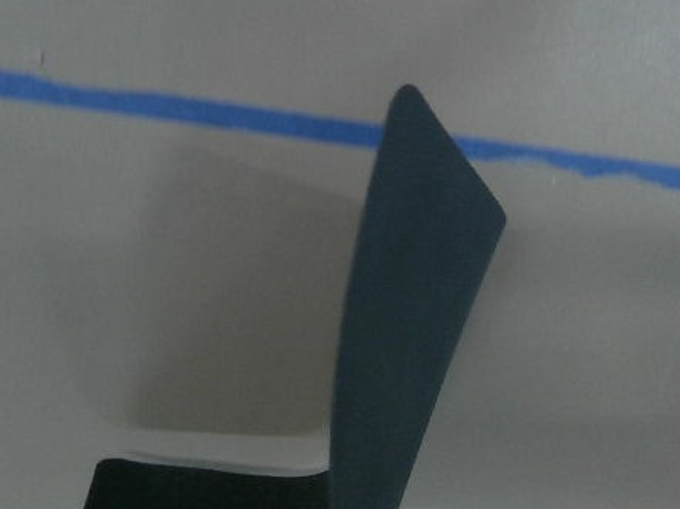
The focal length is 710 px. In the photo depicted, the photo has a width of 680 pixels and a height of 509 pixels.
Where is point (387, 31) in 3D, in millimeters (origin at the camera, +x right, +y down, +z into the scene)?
(18, -83, 264)

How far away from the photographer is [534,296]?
0.999ft

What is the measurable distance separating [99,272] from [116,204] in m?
0.027

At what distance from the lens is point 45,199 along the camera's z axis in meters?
0.254

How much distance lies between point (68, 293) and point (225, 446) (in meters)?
0.090

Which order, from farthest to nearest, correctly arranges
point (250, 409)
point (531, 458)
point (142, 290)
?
point (531, 458)
point (250, 409)
point (142, 290)

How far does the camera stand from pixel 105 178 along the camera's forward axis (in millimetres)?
256

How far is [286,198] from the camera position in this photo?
0.272m

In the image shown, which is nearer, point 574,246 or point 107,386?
point 107,386

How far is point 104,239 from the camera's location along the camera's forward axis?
26.2 cm

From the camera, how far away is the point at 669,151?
29.9 centimetres

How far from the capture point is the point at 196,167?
0.262 m

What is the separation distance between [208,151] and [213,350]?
80 millimetres

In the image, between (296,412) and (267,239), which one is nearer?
(267,239)

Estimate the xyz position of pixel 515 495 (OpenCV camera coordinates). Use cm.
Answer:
(7.8, 10.8, 33.0)

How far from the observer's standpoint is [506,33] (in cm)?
27.3

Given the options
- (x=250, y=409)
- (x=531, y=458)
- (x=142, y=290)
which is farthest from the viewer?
(x=531, y=458)

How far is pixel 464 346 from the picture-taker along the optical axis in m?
0.304

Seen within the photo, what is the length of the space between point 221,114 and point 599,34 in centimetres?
14.9

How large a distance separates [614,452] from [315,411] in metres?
0.140

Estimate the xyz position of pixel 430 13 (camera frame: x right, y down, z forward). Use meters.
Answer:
(0.034, -0.090, 0.265)

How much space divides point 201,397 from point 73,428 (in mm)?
52

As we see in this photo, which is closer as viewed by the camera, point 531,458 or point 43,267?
point 43,267
